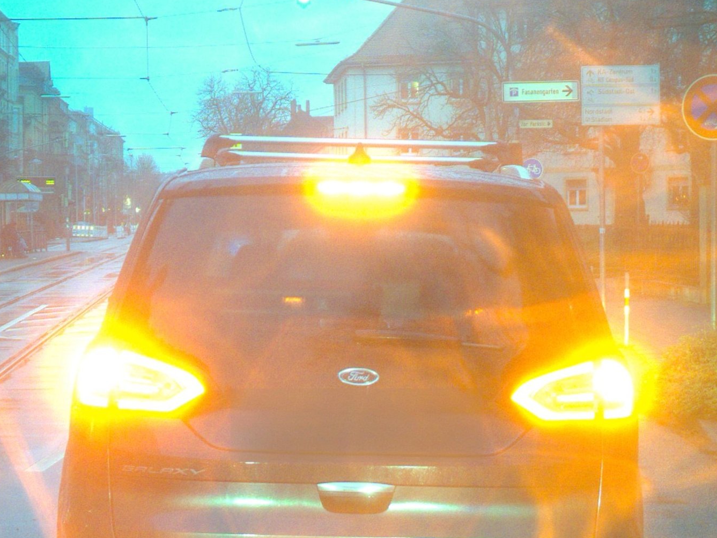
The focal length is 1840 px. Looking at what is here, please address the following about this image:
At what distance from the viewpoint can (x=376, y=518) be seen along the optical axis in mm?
5131

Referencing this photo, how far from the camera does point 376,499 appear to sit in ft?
16.8

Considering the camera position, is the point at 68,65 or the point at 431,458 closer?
the point at 431,458

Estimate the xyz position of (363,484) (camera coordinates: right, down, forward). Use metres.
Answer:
(0.02, 0.60, 5.16)

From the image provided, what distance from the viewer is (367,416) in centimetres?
518

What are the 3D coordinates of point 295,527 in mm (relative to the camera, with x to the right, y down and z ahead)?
(-175, 712, 5109)

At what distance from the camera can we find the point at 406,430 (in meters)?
5.19

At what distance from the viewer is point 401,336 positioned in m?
5.22

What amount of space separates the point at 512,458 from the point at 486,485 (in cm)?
12

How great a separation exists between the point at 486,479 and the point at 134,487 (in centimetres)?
99

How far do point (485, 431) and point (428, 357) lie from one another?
0.26 metres

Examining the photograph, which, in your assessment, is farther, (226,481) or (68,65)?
(68,65)

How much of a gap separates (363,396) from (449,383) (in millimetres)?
243

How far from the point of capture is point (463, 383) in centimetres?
518

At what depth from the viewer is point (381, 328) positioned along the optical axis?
5.21 m

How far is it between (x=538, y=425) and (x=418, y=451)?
1.22 ft

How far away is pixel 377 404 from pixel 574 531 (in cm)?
66

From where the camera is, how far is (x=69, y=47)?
47129 mm

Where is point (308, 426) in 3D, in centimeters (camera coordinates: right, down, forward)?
(-14, 44, 519)

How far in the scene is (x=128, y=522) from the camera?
5204 mm
